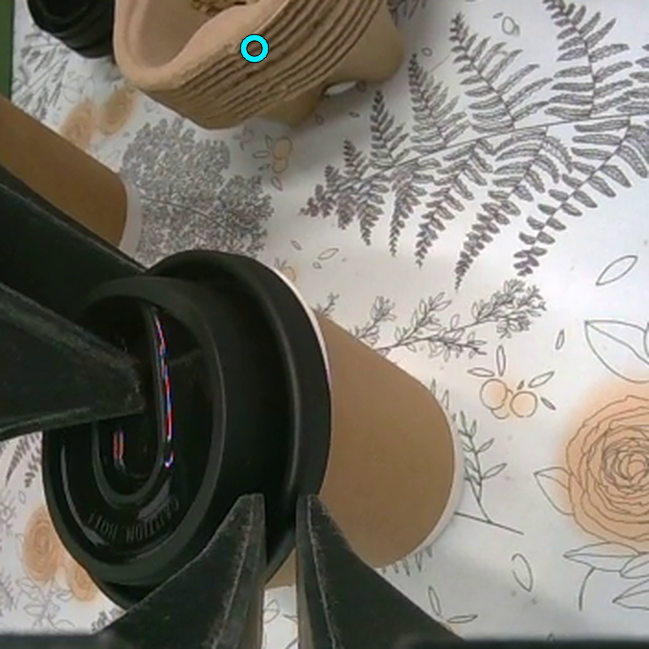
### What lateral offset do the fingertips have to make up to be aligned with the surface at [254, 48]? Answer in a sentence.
The left/right gap between the gripper fingers and the surface at [254, 48] measures 0.4 in to the left.

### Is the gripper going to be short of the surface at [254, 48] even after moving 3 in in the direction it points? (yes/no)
Yes.

